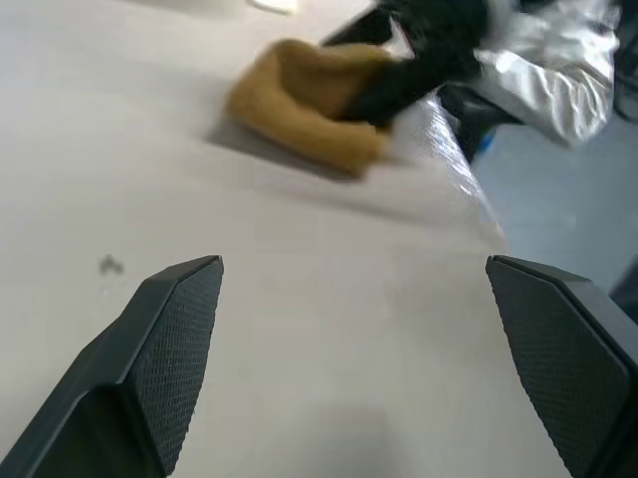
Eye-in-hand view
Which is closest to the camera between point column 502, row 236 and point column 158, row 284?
That's point column 158, row 284.
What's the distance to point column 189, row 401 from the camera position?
I'd estimate 78 mm.
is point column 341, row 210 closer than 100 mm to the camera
nope
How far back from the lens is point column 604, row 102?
It's about 787 mm away.
